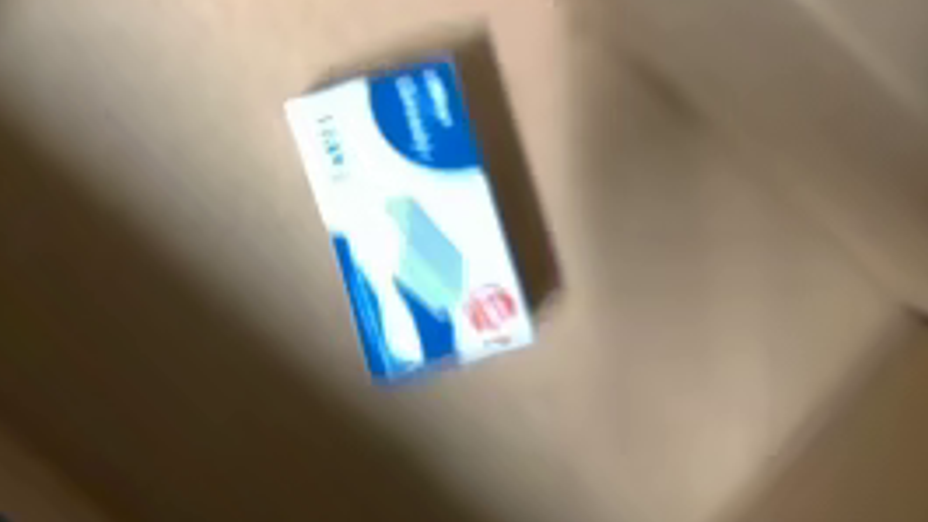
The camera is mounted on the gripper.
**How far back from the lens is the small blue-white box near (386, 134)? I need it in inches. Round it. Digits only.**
8

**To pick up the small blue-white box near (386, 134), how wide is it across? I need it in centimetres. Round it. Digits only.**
3

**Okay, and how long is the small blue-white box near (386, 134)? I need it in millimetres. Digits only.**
54

